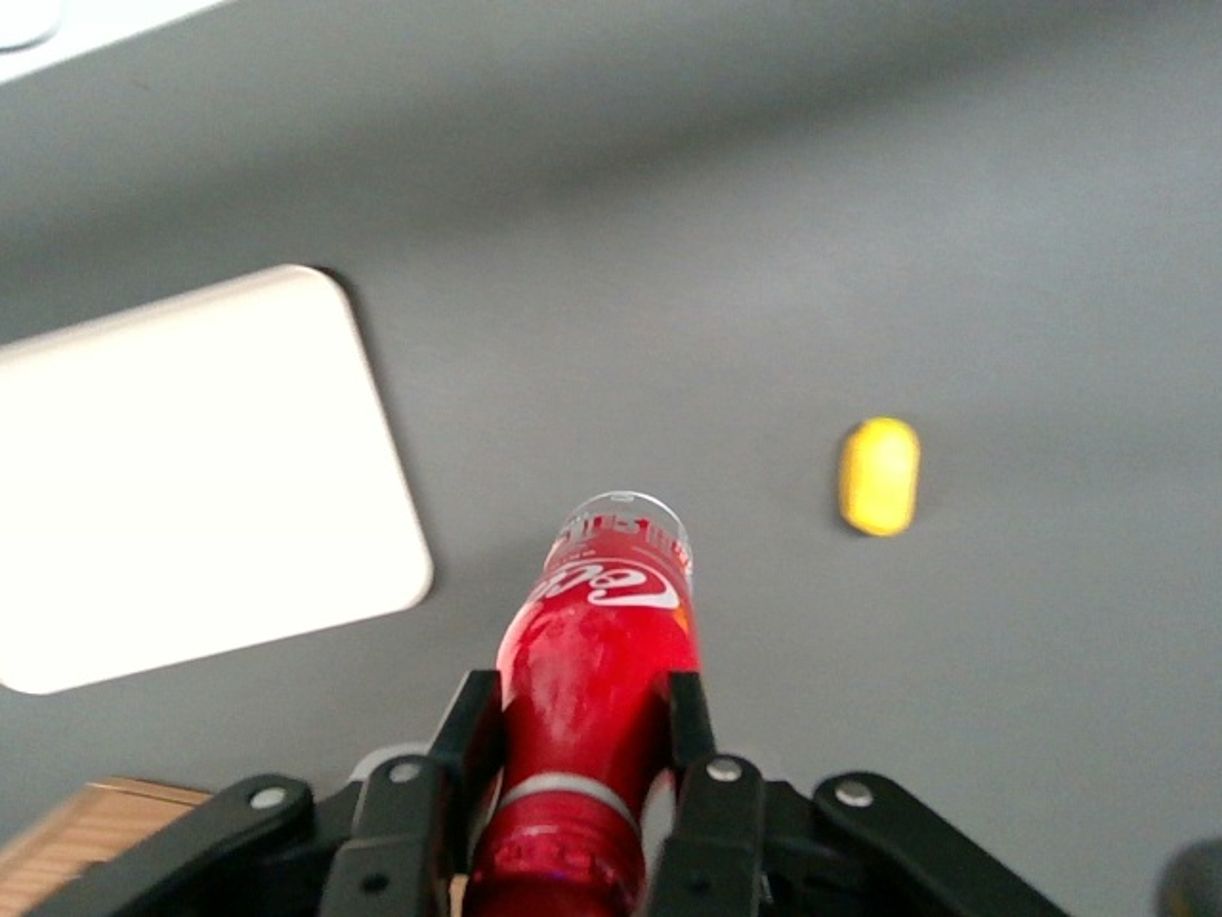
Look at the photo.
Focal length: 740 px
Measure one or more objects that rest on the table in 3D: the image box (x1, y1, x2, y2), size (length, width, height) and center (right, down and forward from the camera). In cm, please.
1. yellow capsule-shaped object: [840, 416, 920, 537]; [7.8, 4.7, 4.8]; [18.4, 0.9, 51.4] cm

